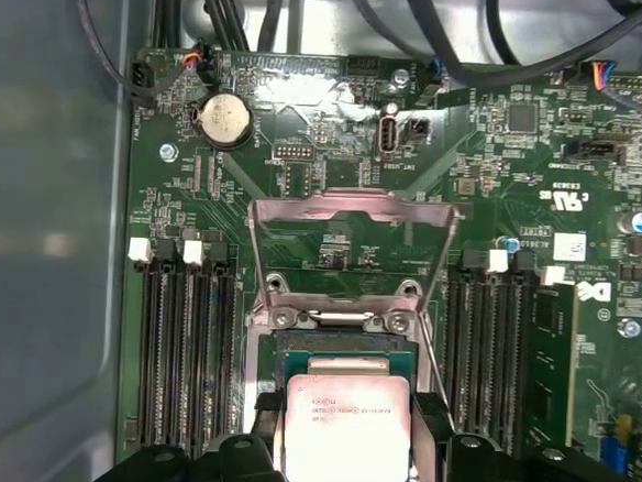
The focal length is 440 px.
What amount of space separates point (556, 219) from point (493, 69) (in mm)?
68

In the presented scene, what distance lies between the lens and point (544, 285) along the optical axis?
16.6cm

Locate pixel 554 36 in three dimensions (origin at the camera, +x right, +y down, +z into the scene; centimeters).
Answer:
(10.7, -9.3, 19.6)

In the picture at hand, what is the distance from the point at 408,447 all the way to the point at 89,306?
0.410ft

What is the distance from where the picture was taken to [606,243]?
181 mm

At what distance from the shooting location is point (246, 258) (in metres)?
0.181

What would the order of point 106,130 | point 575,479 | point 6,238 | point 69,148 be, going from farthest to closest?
point 106,130, point 69,148, point 6,238, point 575,479

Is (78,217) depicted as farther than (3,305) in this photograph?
Yes

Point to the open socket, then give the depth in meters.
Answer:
[346, 350], 0.156 meters

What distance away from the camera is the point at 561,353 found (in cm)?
15.3

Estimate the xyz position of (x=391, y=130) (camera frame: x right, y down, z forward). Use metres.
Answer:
(0.028, -0.043, 0.170)

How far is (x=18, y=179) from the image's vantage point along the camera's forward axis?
120mm

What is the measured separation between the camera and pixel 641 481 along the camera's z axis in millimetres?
161

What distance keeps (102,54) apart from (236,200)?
0.070 m

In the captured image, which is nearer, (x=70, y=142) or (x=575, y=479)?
(x=575, y=479)

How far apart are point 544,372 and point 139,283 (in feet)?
0.537

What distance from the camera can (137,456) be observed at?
0.100 meters

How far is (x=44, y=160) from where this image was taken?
0.131 metres
